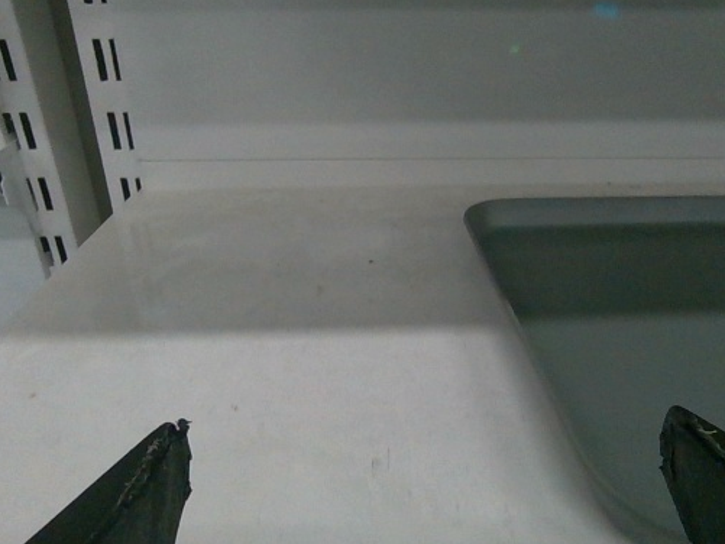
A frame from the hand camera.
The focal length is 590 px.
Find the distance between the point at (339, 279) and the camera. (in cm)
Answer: 32.7 cm
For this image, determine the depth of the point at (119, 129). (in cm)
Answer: 45.3 cm
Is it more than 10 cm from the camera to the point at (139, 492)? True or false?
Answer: false
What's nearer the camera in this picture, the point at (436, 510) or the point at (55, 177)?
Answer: the point at (436, 510)
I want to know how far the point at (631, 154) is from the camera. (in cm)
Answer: 47.3 cm
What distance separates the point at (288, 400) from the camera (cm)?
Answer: 23.0 cm
